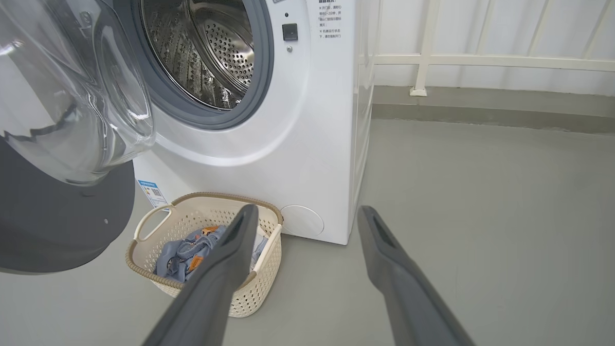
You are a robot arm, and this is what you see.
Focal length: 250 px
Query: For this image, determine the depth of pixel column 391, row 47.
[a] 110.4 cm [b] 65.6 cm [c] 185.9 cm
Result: a
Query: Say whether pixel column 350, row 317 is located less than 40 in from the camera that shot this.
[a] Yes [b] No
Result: a
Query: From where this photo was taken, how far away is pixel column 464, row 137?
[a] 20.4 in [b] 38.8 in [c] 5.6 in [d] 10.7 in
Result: b
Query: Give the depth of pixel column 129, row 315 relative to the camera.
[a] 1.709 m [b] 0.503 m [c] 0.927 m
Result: b
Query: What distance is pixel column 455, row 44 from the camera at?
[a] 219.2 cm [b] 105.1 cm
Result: b
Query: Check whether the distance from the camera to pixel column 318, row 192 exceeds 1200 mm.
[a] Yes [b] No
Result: b
